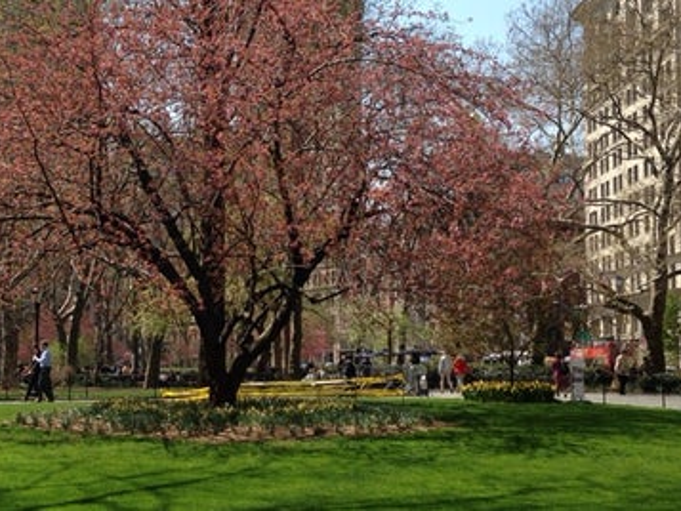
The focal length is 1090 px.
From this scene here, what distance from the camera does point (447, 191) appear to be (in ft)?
69.0

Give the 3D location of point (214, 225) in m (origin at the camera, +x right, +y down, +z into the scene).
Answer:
(-2.40, -0.57, 20.71)

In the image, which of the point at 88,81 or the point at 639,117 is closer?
the point at 88,81

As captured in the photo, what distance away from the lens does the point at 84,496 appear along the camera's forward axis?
11308 millimetres

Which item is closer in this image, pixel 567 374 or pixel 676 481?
pixel 676 481

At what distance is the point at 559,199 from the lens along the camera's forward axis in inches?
1225

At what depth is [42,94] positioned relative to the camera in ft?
62.6

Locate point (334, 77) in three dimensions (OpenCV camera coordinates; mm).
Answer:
(-116, -3386, 20778)

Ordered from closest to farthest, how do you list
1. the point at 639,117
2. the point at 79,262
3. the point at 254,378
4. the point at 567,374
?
the point at 79,262 < the point at 567,374 < the point at 254,378 < the point at 639,117

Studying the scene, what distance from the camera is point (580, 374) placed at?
34.0 m

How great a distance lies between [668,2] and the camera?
1620 inches

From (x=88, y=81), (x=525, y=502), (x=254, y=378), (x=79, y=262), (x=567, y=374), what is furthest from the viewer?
(x=254, y=378)

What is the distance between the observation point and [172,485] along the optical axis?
12.4 meters

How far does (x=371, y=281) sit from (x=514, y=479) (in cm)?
821

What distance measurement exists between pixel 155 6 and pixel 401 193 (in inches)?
231

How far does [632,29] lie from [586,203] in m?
8.22

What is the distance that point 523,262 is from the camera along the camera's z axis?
32420 millimetres

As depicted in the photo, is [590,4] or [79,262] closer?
[79,262]

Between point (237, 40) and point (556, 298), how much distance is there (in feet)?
106

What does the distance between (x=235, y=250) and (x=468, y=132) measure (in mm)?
4966

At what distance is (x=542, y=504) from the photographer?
460 inches

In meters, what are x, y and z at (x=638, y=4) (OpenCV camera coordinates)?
(11.66, -9.90, 44.47)

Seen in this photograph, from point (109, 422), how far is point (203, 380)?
87.7ft
